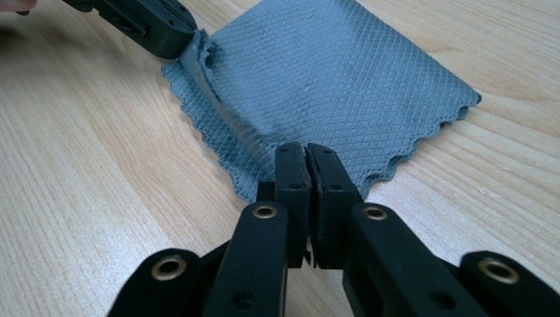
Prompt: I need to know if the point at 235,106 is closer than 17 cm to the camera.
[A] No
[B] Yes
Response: B

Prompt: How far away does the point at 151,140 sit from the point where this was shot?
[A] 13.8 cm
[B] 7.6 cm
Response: A

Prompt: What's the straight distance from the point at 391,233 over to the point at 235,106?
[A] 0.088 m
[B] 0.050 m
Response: A

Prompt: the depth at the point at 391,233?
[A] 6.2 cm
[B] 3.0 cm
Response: A

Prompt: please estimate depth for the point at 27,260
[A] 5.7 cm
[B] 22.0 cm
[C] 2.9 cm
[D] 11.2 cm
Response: D

